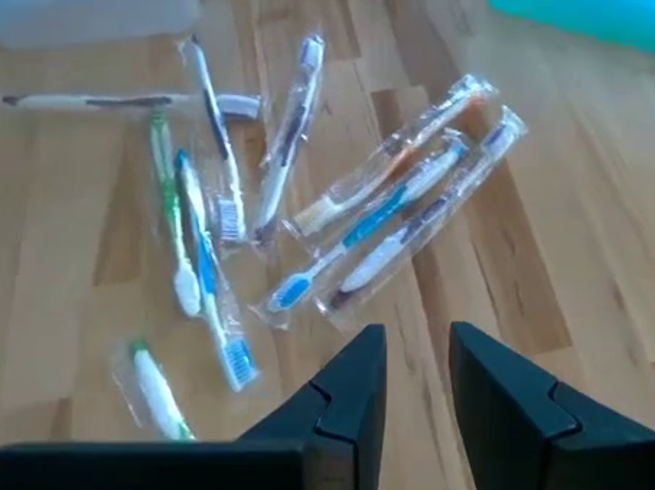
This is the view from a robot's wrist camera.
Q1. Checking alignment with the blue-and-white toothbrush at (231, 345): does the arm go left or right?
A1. Relative to the end effector, the blue-and-white toothbrush at (231, 345) falls on the left.

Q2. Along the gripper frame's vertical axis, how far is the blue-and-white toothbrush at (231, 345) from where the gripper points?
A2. Aligning the fingers with the blue-and-white toothbrush at (231, 345), as seen in the wrist camera, takes a vertical move of 93 mm down.

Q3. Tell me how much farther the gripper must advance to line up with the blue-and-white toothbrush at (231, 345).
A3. Looking down the gripper's axis, the fingertips are behind the blue-and-white toothbrush at (231, 345) by 150 mm.

